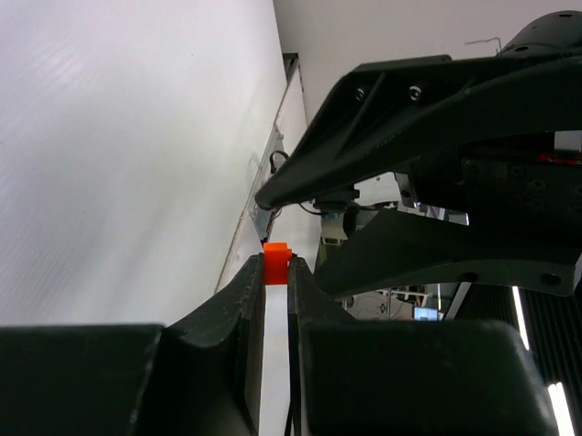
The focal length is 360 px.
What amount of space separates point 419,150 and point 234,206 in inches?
15.56

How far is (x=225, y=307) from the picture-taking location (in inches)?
3.53

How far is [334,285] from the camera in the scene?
18.4 centimetres

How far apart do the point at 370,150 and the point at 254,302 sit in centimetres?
7.8

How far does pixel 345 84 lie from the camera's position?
17.5 cm

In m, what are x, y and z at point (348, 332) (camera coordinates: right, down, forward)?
(0.005, 0.011, 0.033)

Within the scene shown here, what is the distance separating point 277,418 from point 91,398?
0.909 meters

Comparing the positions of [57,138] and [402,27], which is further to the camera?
[402,27]

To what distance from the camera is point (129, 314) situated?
0.304 m

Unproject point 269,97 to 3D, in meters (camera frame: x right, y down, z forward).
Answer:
(-0.038, -0.211, 0.630)

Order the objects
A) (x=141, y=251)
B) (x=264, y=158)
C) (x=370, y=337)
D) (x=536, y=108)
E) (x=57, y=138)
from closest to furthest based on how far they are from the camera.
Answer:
(x=370, y=337) → (x=536, y=108) → (x=57, y=138) → (x=141, y=251) → (x=264, y=158)

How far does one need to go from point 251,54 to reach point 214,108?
0.162m

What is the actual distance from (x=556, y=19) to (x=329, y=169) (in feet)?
0.553

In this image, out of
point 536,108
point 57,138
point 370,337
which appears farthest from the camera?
point 57,138

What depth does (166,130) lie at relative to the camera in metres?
0.339

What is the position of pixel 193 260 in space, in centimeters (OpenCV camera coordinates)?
(-11.0, 4.7, 40.4)

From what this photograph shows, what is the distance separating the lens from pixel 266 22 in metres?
0.588

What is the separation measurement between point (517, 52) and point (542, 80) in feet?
0.271

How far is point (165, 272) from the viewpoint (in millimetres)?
352

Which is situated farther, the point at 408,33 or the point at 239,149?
the point at 408,33

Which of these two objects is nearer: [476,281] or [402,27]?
[476,281]

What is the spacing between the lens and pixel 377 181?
0.539 m

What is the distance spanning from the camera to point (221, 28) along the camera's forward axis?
0.434m
